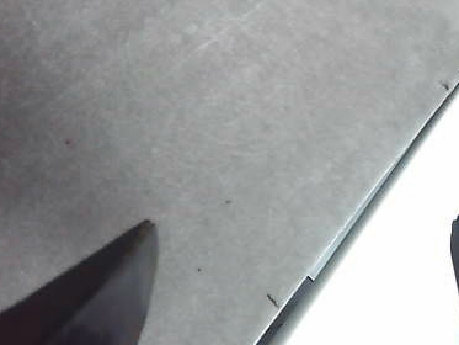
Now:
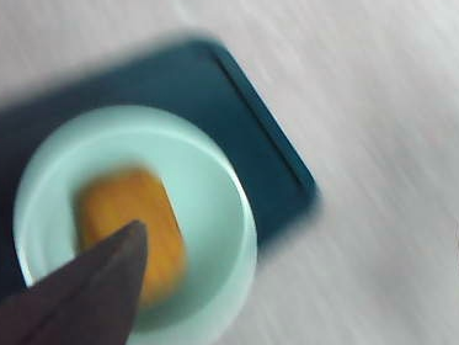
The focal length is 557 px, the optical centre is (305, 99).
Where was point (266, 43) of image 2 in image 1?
out of view
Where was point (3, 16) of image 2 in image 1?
out of view
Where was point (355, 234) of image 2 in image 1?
out of view
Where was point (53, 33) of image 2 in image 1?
out of view
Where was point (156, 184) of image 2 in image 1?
out of view
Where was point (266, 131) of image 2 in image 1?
out of view
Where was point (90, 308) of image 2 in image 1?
on the gripper
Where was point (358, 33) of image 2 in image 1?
out of view
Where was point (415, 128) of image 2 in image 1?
out of view
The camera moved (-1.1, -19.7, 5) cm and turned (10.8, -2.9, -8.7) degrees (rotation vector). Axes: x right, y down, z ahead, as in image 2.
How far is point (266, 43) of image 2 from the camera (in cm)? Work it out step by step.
Match in image 1: out of view, so can't triangulate
Estimated depth ≈ 46.6 cm
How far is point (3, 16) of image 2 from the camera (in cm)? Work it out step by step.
Match in image 1: out of view, so can't triangulate
Estimated depth ≈ 36.7 cm
